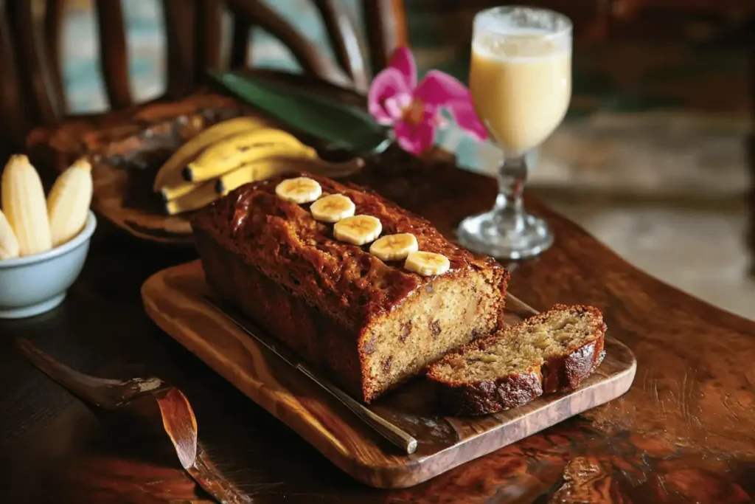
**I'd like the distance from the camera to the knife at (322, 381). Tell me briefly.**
About 855 mm.

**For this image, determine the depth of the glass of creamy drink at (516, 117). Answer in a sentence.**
It's roughly 1051 mm from the lens.

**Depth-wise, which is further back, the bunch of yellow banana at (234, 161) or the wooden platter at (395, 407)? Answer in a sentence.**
The bunch of yellow banana is the more distant one.

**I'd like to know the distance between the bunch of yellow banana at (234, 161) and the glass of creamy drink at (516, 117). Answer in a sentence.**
The distance is about 215 mm.

